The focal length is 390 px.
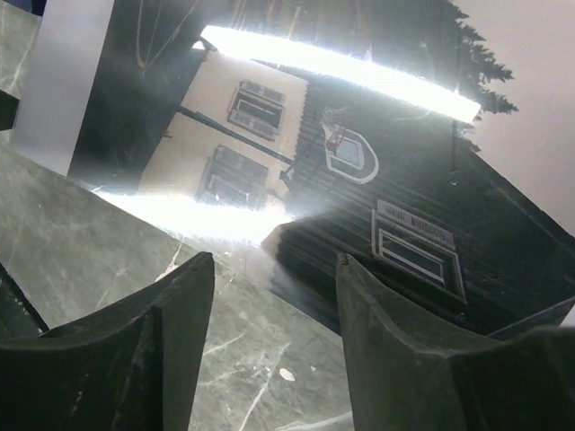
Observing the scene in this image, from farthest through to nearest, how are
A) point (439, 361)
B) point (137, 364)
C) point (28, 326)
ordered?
point (28, 326)
point (137, 364)
point (439, 361)

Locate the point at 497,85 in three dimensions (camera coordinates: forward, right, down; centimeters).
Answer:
(12.1, 6.6, -4.1)

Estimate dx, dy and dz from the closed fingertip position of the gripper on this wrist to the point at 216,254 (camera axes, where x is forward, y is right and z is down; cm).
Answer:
(3.5, -2.9, 0.0)

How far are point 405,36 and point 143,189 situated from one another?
0.135m

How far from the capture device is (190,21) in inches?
6.62

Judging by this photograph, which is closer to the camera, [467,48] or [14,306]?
[467,48]

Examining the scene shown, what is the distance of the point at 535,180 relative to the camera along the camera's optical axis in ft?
0.392

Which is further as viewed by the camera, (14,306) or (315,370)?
(14,306)

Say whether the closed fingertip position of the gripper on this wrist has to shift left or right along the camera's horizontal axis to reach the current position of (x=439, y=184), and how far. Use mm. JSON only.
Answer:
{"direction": "right", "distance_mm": 57}

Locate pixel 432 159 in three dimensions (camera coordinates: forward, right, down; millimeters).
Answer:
(133, 50, -19)

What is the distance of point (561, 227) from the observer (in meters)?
0.117

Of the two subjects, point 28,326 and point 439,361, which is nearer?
point 439,361

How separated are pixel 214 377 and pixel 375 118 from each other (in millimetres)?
155

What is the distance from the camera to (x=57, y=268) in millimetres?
274

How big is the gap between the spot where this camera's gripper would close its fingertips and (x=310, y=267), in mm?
19

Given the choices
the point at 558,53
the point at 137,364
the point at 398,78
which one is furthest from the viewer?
the point at 398,78

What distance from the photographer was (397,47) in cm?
13.4

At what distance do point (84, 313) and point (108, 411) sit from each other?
0.228 m

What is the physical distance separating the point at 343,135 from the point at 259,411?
14.0 centimetres

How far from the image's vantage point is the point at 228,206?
7.01 inches

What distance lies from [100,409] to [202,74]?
14.0 centimetres

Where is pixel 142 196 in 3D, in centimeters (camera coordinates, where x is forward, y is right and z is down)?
(19.3, -7.2, -1.0)

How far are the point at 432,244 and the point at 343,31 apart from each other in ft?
0.274

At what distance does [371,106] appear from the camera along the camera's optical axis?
0.141 m

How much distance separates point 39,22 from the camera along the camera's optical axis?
247 mm

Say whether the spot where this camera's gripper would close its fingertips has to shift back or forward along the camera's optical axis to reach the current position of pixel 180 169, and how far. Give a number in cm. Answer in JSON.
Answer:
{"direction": "forward", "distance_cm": 3.3}

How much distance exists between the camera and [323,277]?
0.159 m
